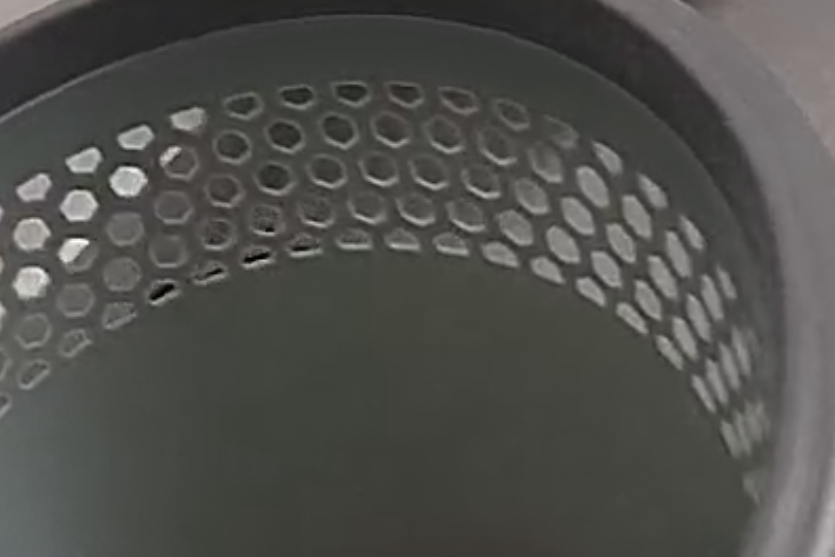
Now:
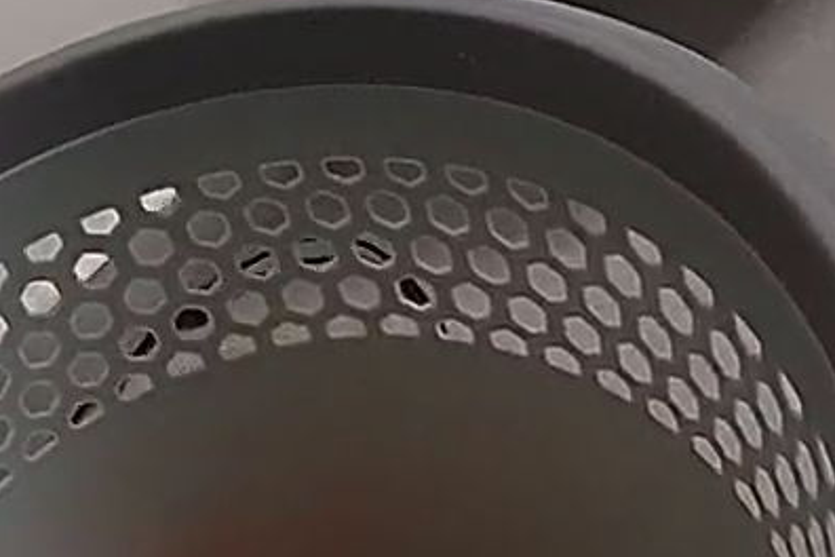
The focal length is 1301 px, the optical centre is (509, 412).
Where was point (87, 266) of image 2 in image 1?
[73, 202]
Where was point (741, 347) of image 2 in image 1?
[649, 203]
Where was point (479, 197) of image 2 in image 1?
[418, 109]
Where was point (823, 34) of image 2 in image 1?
[741, 5]
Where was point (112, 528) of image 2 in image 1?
[103, 450]
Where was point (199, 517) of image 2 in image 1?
[181, 436]
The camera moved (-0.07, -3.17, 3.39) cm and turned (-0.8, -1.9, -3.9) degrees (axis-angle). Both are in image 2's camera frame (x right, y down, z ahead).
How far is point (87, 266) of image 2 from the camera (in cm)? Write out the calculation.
In image 1: (73, 202)
Lens distortion: too large to triangulate
Estimated depth: about 28.5 cm
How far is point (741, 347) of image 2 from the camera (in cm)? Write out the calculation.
In image 1: (649, 203)
Lens distortion: small
Without the rotation = (649, 203) rotated by (0.8, 1.9, 3.9) degrees = (708, 195)
Disparity in y = 195 - 347 = -152 px
Pixels from centre = 195 - 412 = -217 px
Depth = (focal length * move down - pixels from centre * move ahead) / disparity = (1301 * (-3.17) - (-217) * 3.39) / (-152) = (-4124.17 - (-735.63)) / (-152) = -3388.54 / (-152) = 22.3 cm
